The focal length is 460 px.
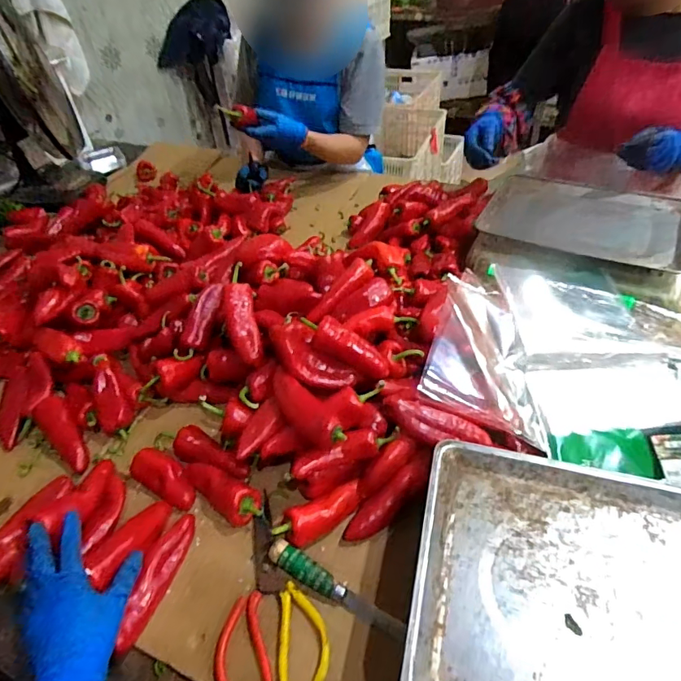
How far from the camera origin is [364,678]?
500 mm

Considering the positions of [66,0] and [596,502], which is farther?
[66,0]

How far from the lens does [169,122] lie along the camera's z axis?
2.155 m

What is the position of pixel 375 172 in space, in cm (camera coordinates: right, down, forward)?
(10.3, -50.1, 134.3)

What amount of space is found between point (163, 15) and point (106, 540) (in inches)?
86.02

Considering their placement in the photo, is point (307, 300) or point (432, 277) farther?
point (432, 277)

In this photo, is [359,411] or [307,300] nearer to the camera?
[359,411]

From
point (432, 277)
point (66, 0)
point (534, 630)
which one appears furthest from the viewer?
point (66, 0)

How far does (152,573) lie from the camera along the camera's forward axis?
0.558m

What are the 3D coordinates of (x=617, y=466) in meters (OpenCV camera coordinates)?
(0.343, 0.154, 0.598)

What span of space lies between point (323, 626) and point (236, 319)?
1.285 ft

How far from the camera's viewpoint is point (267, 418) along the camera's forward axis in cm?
61.3

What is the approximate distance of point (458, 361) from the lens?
63.9 centimetres

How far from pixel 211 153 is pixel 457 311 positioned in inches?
47.15

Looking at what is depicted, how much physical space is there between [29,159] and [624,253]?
4.876 feet

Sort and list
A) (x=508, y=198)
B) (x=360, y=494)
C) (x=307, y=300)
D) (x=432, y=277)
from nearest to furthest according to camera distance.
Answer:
(x=360, y=494) → (x=307, y=300) → (x=432, y=277) → (x=508, y=198)

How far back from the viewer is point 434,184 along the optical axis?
1.110 meters

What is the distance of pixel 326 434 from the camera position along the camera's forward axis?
561 mm

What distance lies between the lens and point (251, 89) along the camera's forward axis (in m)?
1.244

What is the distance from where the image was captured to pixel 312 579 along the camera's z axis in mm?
548

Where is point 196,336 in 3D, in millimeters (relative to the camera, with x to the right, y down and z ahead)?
(-229, -8, 734)

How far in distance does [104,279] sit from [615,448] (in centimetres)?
89.5

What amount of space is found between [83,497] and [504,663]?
1.689 feet
